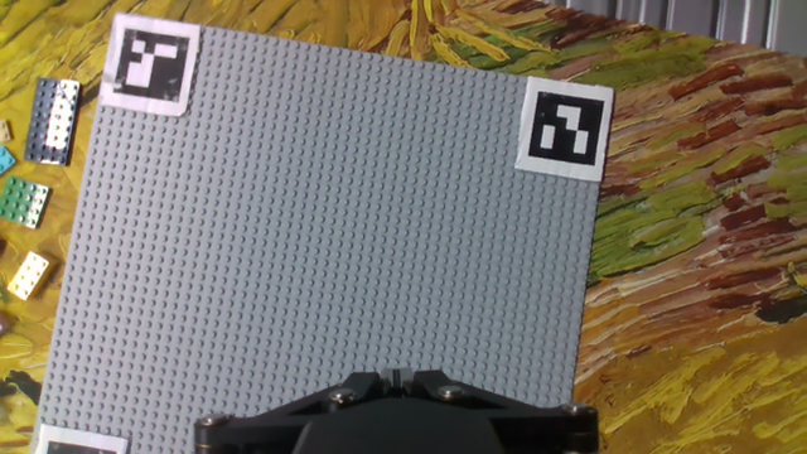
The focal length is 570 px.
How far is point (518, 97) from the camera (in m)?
0.428
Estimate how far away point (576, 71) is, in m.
0.431
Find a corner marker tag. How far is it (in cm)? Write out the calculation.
Position in the image: (568, 109)
Edges: (558, 175), (571, 83)
Size in pixels = √((571 − 558)² + (175 − 83)²) = 93 px
True size ≈ 6.9 cm
Depth = focal length × true size ÷ size in pixels = 570 × 6.9 ÷ 93 = 42.3 cm
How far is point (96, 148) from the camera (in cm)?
42.6
